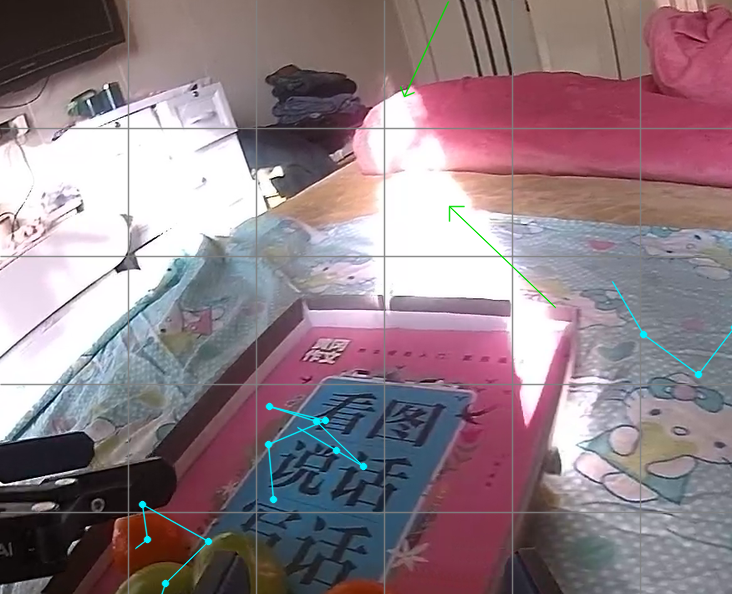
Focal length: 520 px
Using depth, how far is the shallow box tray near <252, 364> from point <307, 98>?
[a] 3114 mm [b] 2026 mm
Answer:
b
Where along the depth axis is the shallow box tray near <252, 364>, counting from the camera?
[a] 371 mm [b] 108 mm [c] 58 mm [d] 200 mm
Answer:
a
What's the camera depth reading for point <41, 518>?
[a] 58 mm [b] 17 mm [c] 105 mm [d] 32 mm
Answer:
c
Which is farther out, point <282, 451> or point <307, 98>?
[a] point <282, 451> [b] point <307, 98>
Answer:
b
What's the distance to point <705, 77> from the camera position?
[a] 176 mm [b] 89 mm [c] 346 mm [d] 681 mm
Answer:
d
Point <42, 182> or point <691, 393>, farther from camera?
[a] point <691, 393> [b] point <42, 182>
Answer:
b
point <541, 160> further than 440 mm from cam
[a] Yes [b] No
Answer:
a
